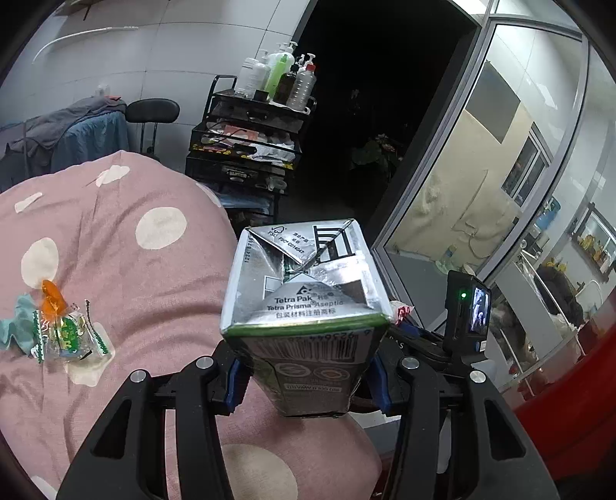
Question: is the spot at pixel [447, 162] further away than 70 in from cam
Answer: No

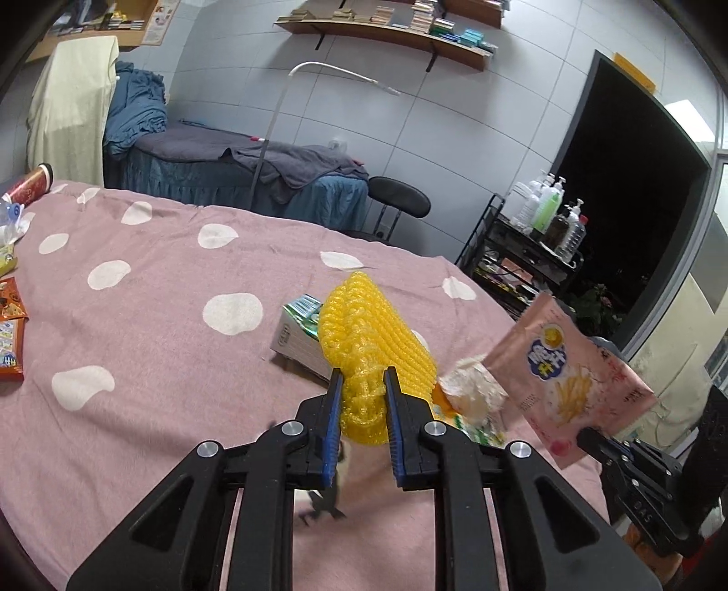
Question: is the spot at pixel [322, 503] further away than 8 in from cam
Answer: No

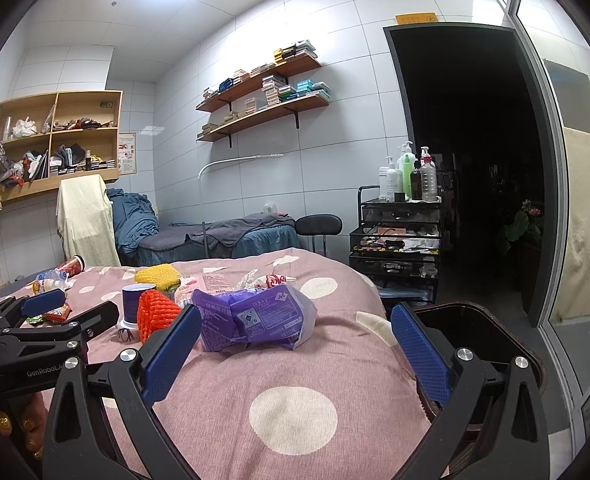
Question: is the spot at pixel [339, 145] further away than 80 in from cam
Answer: No

